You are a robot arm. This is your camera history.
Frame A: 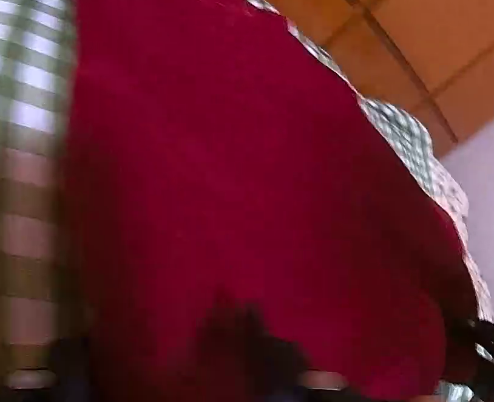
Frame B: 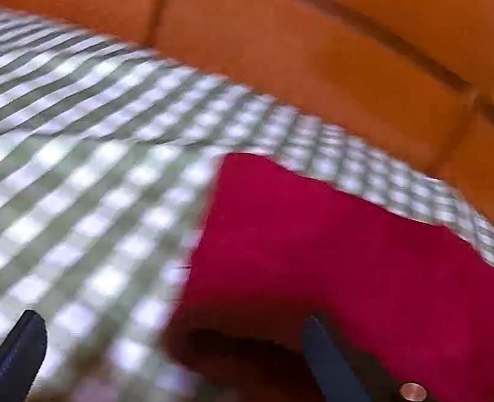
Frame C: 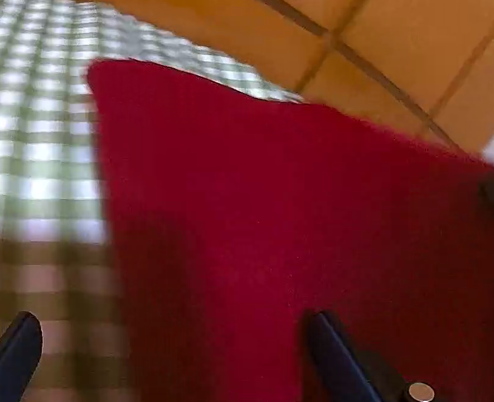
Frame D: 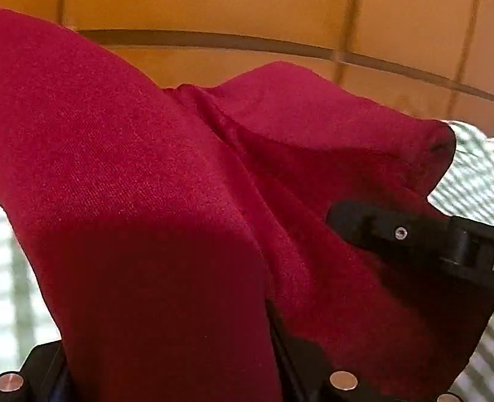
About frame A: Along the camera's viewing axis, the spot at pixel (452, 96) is 90 cm out.
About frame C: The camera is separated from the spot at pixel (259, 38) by 51 cm.
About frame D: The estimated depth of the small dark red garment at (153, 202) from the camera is 9 cm.
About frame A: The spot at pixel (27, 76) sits 14 cm from the camera.
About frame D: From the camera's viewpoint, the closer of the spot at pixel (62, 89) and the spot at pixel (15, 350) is the spot at pixel (62, 89).
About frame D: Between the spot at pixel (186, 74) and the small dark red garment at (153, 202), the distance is 34 cm.
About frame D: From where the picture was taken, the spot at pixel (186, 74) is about 39 cm away.
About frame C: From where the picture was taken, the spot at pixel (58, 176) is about 18 cm away.
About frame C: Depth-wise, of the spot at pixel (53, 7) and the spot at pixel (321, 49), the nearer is the spot at pixel (53, 7).
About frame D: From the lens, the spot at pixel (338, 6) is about 45 cm away.
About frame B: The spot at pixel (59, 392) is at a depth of 13 cm.
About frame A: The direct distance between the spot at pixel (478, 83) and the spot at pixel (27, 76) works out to 109 cm.
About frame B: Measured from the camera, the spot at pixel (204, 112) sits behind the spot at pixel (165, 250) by 15 cm.
